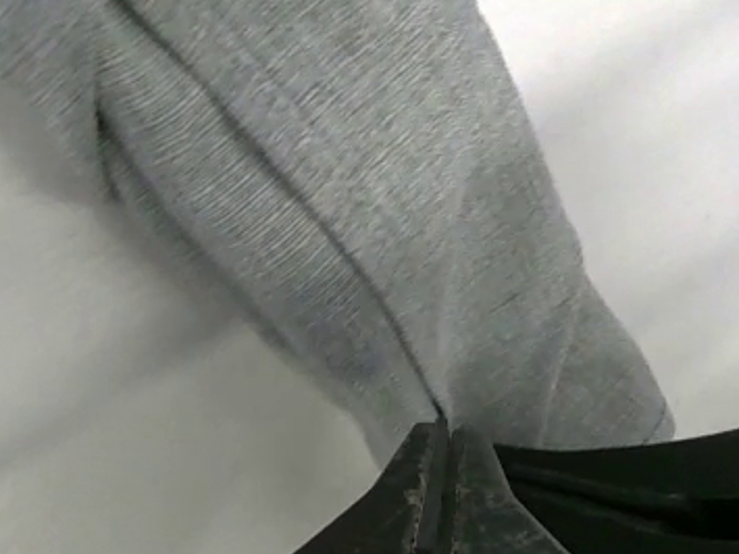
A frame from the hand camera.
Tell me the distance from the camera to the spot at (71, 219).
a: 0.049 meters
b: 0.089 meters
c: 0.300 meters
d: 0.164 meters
d
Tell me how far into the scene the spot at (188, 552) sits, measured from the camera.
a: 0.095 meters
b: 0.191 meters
b
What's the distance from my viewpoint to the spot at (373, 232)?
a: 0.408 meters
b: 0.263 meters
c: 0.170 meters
c
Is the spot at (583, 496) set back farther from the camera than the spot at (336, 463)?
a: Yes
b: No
b
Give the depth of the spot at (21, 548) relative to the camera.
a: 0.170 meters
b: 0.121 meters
a
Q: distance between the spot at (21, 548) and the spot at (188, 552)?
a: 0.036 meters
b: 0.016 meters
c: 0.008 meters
a
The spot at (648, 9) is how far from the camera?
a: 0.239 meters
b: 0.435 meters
a
